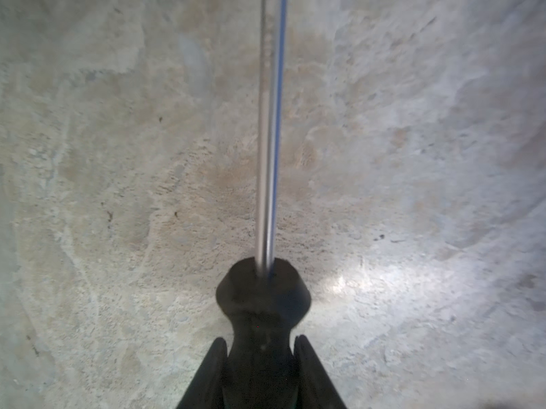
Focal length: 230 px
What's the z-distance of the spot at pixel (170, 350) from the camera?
Approx. 124 millimeters
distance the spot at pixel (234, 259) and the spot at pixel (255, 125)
Approx. 56 millimeters
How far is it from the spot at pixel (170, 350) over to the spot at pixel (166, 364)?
Approx. 11 millimeters
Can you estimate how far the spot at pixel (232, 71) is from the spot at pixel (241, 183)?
Approx. 39 millimeters
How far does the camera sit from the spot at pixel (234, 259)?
Approx. 105 millimeters
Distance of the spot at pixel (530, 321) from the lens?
Approx. 101 millimeters
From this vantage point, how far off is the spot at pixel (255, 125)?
Approx. 88 millimeters
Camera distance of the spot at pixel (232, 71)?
Approx. 84 millimeters
